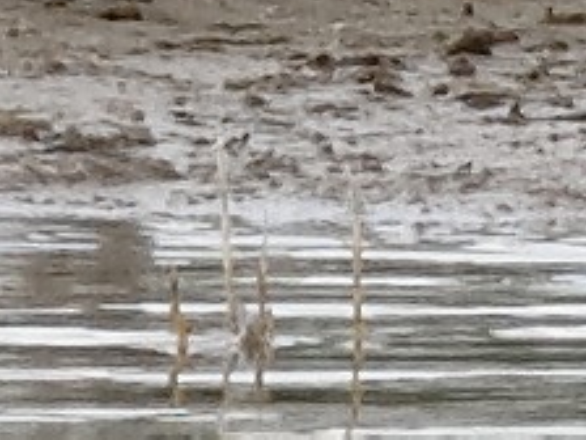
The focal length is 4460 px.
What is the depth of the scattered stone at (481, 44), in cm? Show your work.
Endpoints: (449, 41), (516, 41)
Real size ≈ 17.2 cm
Size in pixels = 516 − 449 = 67 px
Depth = focal length × real size / size in pixels = 4460 × 17.2 / 67 = 1145.0 cm
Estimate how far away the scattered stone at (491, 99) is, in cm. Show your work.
Endpoints: (456, 99), (519, 99)
Real size ≈ 15.3 cm
Size in pixels = 519 − 456 = 63 px
Depth = focal length × real size / size in pixels = 4460 × 15.3 / 63 = 1083.1 cm
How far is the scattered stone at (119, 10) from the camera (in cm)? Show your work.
Endpoints: (94, 14), (142, 13)
Real size ≈ 12.7 cm
Size in pixels = √((142 − 94)² + (14 − 13)²) = 48 px
Depth = focal length × real size / size in pixels = 4460 × 12.7 / 48 = 1180.0 cm
